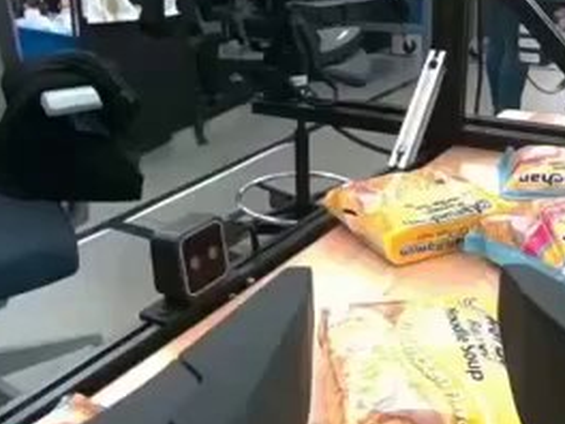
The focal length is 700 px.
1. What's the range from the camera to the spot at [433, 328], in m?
0.4
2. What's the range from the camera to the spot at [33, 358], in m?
1.9
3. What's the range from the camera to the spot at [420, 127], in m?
0.8
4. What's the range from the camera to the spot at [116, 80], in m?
1.5
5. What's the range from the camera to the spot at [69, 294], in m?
2.2
